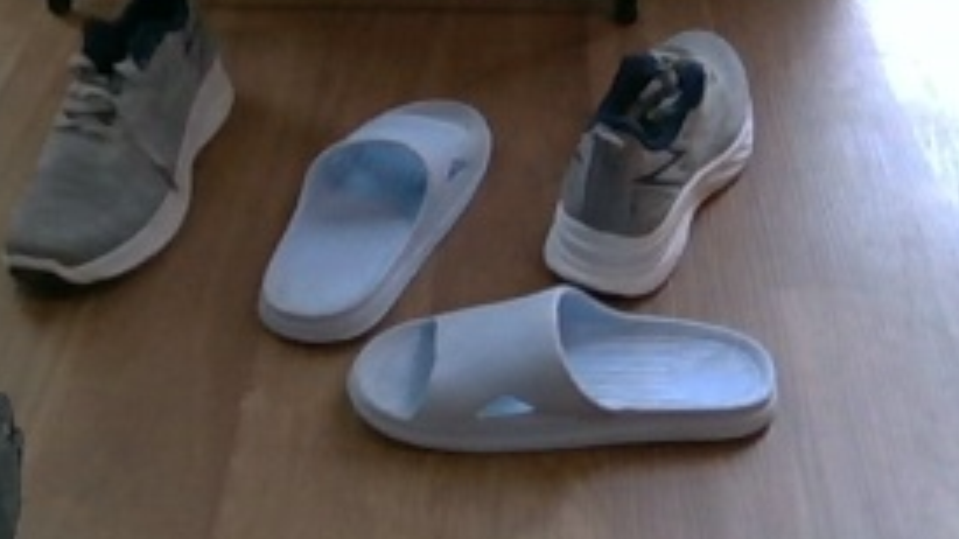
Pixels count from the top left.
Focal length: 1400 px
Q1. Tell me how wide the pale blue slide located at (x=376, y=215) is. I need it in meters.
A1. 0.11 meters.

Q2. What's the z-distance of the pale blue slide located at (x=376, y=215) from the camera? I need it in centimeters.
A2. 93 centimeters.

